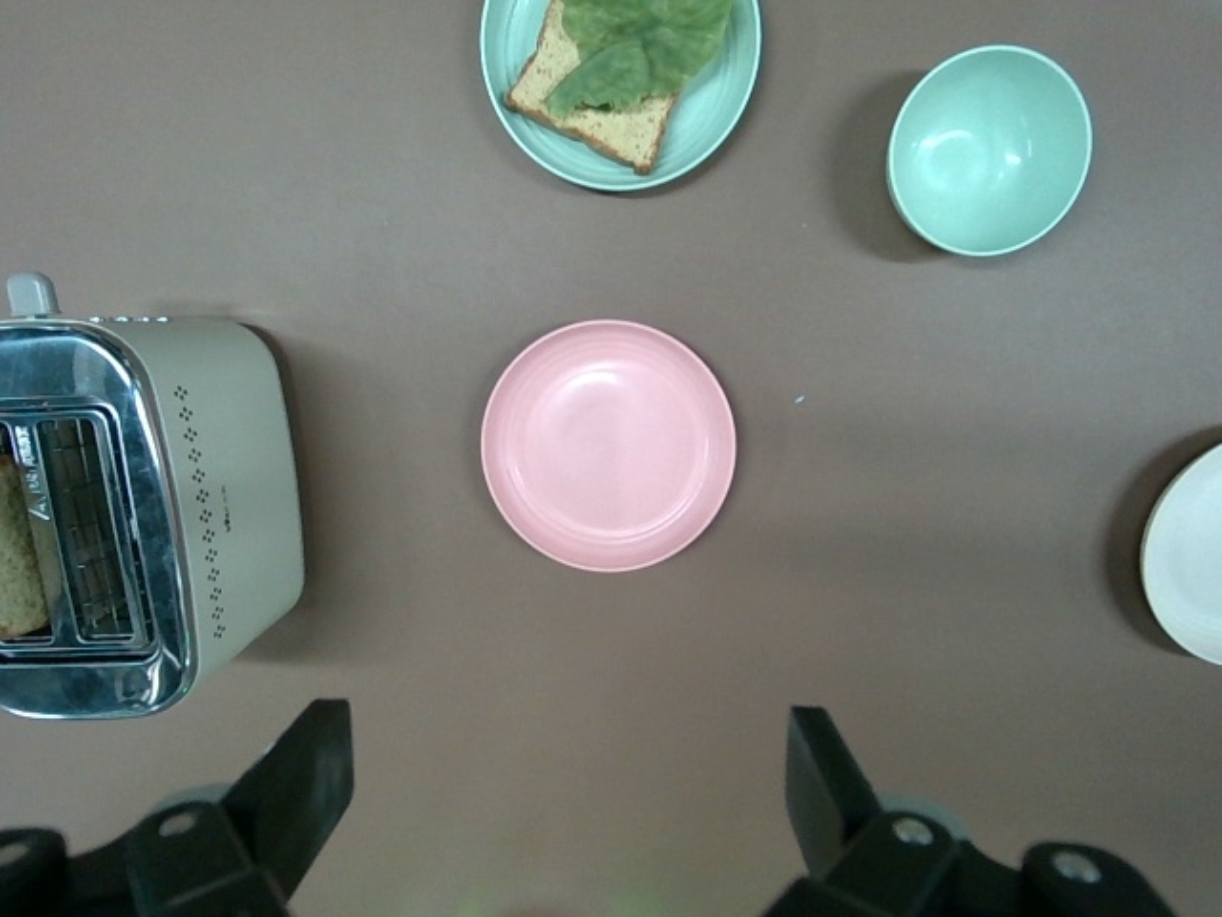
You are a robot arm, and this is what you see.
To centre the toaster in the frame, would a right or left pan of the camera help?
left
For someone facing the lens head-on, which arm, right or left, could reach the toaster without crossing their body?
right
